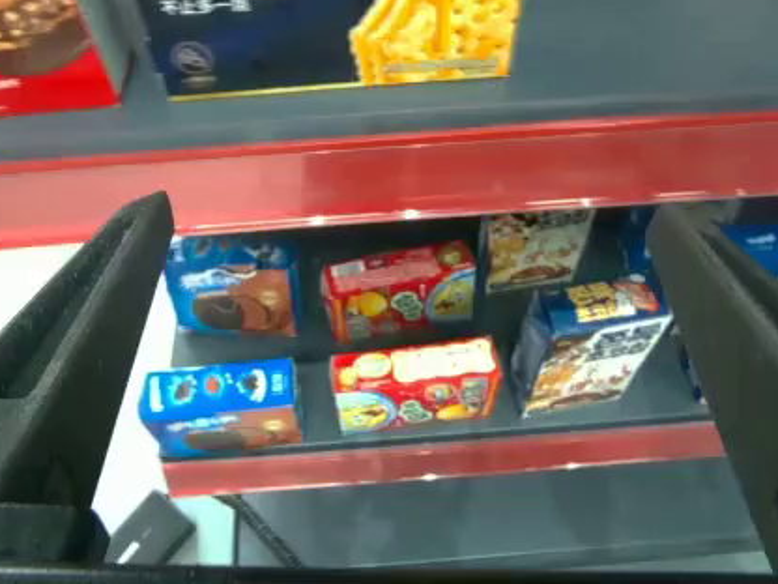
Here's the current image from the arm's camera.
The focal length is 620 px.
Keeping the wafer box seen at (300, 0) where it is, which way must the cracker box seen at (425, 384) be moved to reach it, right or left?
Left.

Judging by depth from the camera, is the wafer box seen at (300, 0) closer or farther than the cracker box seen at (425, 384)?
Closer.

in the photo, does the wafer box seen at (300, 0) have to go down or up to get to the cracker box seen at (425, 384)?
Down.

